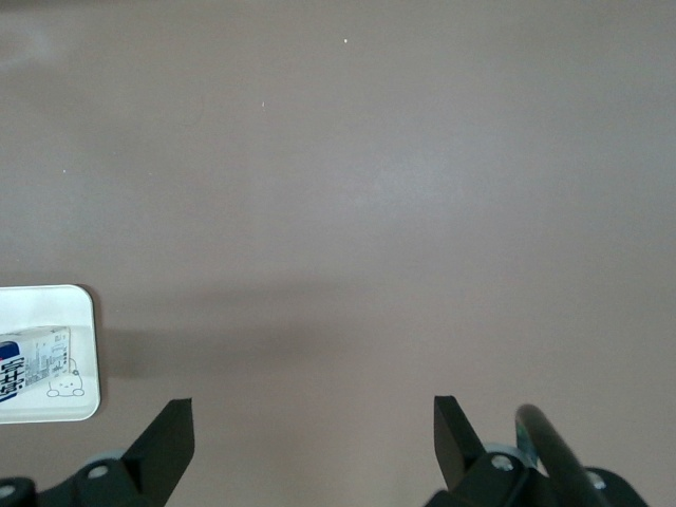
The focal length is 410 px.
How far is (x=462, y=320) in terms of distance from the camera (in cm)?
64.2

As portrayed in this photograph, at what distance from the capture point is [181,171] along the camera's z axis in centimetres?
63.0

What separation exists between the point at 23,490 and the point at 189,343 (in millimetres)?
582

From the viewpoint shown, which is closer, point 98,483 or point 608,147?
point 98,483

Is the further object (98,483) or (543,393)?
(543,393)

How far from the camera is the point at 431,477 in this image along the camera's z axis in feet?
2.16

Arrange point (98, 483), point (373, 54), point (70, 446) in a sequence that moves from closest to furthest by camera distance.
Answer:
point (98, 483) < point (373, 54) < point (70, 446)

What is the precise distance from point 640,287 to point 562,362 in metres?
0.17

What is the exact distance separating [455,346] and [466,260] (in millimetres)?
138

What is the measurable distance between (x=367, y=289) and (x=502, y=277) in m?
0.21

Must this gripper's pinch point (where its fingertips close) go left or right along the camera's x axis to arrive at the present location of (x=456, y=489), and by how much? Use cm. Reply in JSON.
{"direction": "right", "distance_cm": 3.9}

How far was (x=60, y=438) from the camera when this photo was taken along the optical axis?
660 mm

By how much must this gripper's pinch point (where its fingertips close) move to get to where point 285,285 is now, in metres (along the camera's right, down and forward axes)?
(-0.075, -0.012, 0.477)

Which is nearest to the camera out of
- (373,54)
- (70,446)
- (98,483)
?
(98,483)

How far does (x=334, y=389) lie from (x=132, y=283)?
0.36 meters

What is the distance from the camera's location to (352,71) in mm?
618

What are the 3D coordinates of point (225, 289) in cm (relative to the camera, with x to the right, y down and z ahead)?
(-18.1, 5.5, 64.2)

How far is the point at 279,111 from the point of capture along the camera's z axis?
0.62m

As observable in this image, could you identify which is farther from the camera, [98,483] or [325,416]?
[325,416]

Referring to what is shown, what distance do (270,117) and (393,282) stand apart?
0.32 meters

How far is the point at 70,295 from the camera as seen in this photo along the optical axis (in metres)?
0.64

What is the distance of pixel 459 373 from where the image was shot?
2.124 feet

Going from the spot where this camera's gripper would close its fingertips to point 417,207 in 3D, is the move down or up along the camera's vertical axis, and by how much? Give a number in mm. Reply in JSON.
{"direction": "up", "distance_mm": 133}

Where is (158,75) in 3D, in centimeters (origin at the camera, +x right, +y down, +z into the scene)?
(-27.8, -27.5, 62.0)

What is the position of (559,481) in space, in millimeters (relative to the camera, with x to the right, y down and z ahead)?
(55, 57, 102)

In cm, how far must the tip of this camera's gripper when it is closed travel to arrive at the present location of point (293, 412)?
53.1

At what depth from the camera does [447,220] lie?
2.073ft
